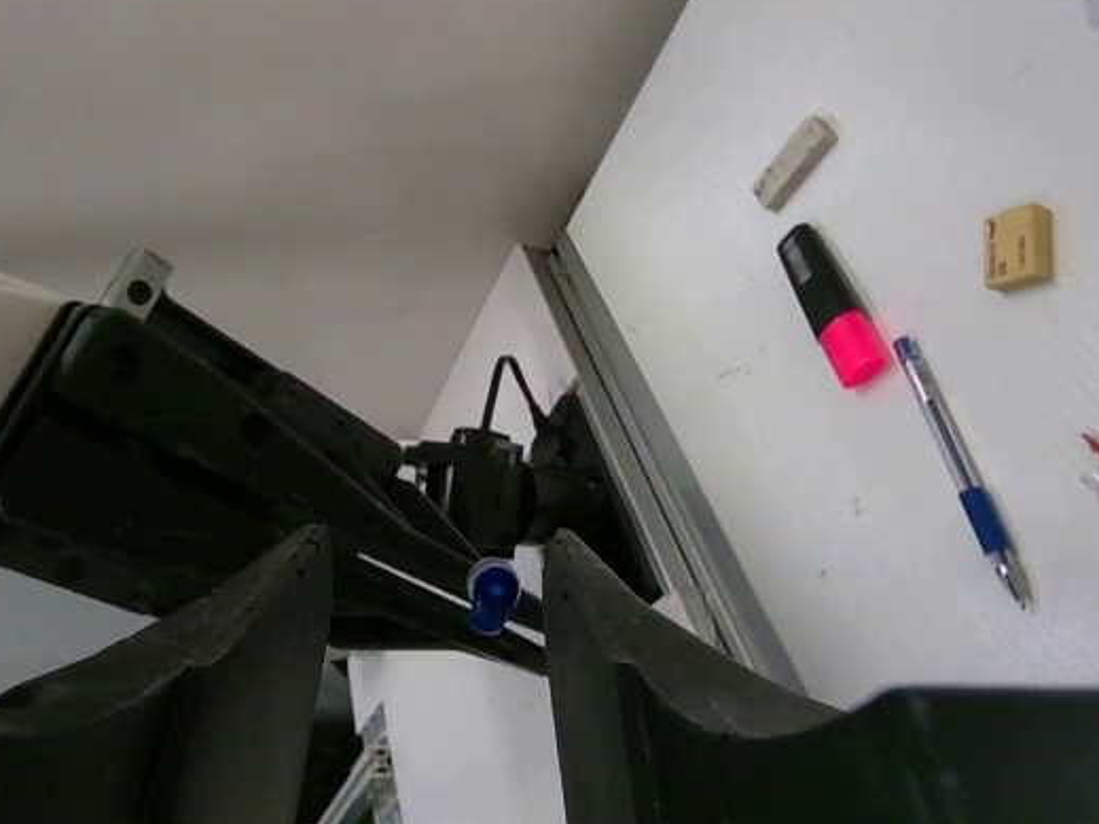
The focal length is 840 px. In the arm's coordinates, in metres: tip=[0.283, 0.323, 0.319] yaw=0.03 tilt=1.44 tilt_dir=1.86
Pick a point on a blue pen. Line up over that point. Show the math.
Blue pen: at (983, 517)
Spot straight below the gripper: (478, 549)
Error right in the picture ~ -0.074 m, ignoring height (the point only appears right of the landing spot because of the viewpoint)
Error up in the picture ~ 0.069 m
Picture right, in the arm's axes = (cos(yaw), sin(yaw)) = (cos(0.03), sin(0.03)) = (1.000, 0.030)
Picture up, in the arm's axes = (-sin(yaw), cos(yaw)) = (-0.030, 1.000)
Move = error right * picture right + error up * picture up = -0.074 * (1.000, 0.030) + 0.069 * (-0.030, 1.000) = (-0.076, 0.067) m
Target = tip + move = (0.283, 0.323) + (-0.076, 0.067) = (0.207, 0.390) m
Distance to move = sqrt((-0.076)**2 + 0.067**2) = 0.101 m
Already lined up (within 0.02 m)? 0.101 >= 0.02, so no
